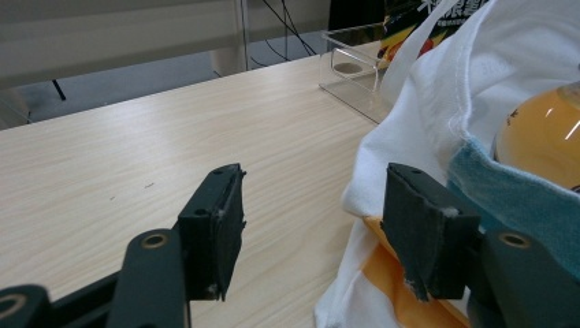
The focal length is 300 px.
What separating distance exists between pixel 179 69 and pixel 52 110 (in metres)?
0.810

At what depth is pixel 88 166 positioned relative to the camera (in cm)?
30.2

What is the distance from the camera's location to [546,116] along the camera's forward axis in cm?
12.7

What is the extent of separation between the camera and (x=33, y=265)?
8.46 inches

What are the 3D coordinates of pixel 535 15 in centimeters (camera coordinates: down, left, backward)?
(-11.1, -18.3, -22.0)

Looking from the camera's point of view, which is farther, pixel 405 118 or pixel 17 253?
pixel 17 253

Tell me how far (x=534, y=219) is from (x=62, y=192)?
1.116ft

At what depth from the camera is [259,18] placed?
1551 mm

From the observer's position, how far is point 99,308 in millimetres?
64

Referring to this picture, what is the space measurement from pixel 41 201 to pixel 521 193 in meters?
0.342

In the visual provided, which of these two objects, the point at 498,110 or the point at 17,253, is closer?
the point at 17,253

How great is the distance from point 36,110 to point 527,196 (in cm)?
216.0

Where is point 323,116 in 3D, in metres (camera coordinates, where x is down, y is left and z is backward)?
(-0.061, -0.042, -0.380)

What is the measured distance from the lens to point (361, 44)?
446 millimetres

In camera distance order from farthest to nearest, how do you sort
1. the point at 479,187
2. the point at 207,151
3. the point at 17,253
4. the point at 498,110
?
the point at 207,151 → the point at 498,110 → the point at 17,253 → the point at 479,187

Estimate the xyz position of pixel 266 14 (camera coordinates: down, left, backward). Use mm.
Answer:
(-791, 129, -1559)

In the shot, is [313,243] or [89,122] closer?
[313,243]

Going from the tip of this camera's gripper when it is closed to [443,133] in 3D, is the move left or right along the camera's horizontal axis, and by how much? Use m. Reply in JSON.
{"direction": "right", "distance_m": 0.047}

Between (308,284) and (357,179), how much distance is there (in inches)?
3.44

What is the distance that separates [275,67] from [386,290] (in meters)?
0.422

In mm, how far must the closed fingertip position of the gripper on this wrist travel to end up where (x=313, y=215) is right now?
145

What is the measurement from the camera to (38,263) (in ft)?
0.709

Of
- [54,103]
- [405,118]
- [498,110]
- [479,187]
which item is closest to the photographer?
[479,187]

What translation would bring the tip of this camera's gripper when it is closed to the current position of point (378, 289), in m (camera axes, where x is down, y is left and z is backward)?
(0.066, -0.042, -0.062)

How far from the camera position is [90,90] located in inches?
72.03

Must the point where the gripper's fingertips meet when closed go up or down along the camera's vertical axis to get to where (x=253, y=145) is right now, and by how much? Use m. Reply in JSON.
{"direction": "up", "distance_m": 0.029}

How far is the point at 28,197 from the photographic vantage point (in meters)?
0.268
